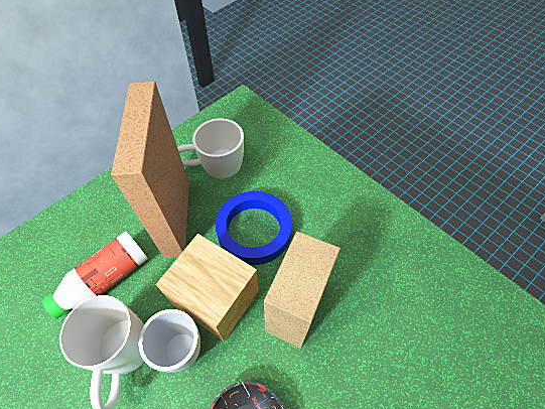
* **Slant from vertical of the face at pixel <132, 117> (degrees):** 90
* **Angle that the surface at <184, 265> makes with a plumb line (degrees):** 90
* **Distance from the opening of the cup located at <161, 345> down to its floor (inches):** 2.5
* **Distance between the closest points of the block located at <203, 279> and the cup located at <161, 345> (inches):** 0.2
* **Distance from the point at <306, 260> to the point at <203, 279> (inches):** 4.7
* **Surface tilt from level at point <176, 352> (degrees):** 0
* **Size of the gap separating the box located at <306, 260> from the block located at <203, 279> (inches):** 1.1
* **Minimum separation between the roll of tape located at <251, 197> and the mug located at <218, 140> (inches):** 1.8
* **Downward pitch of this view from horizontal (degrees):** 58
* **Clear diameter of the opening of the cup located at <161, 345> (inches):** 2.2
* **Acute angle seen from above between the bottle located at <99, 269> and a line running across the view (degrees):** 44
